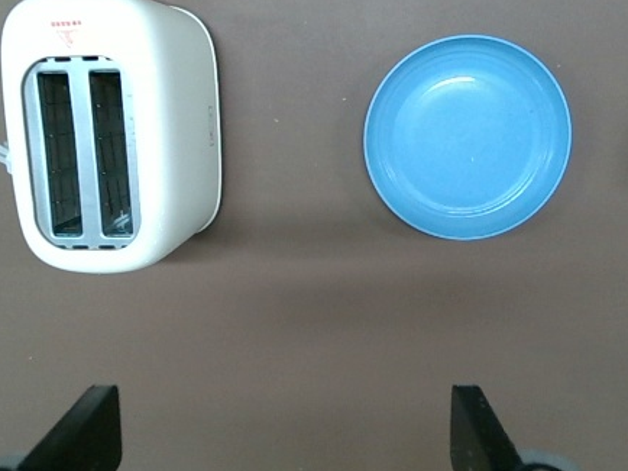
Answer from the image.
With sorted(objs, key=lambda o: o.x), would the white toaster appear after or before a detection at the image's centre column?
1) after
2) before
2
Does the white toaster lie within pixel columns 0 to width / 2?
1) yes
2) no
1
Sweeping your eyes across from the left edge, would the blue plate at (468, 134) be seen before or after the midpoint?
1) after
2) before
1
